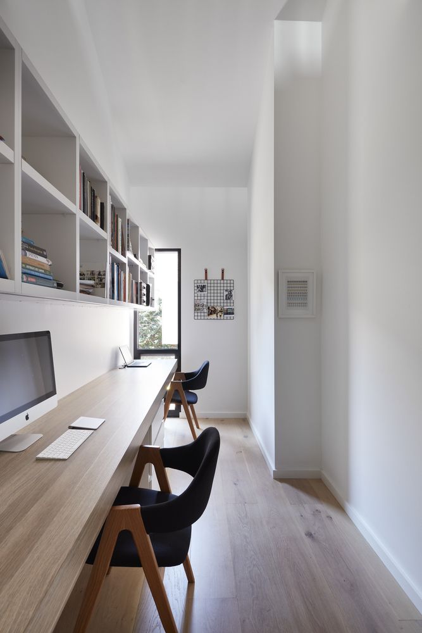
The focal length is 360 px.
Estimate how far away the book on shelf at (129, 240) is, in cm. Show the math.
Endpoints: (127, 218), (131, 254)
Physical size ≈ 30.3 cm
Size in pixels = sqrt((131 - 127)^2 + (254 - 218)^2) = 36 px
Distance from the camera = focal length * physical size / size in pixels = 360 * 30.3 / 36 = 303.0 cm
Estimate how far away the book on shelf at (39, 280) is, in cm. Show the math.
Endpoints: (21, 277), (56, 284)
Physical size ≈ 13.3 cm
Size in pixels = sqrt((56 - 21)^2 + (284 - 277)^2) = 36 px
Distance from the camera = focal length * physical size / size in pixels = 360 * 13.3 / 36 = 133.0 cm
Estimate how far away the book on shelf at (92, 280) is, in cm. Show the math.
Endpoints: (96, 266), (96, 296)
Physical size ≈ 18.1 cm
Size in pixels = 296 - 266 = 30 px
Distance from the camera = focal length * physical size / size in pixels = 360 * 18.1 / 30 = 217.2 cm
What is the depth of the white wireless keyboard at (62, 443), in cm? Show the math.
Endpoints: (36, 458), (93, 431)
Physical size ≈ 23.7 cm
Size in pixels = sqrt((93 - 36)^2 + (458 - 431)^2) = 63 px
Distance from the camera = focal length * physical size / size in pixels = 360 * 23.7 / 63 = 135.4 cm
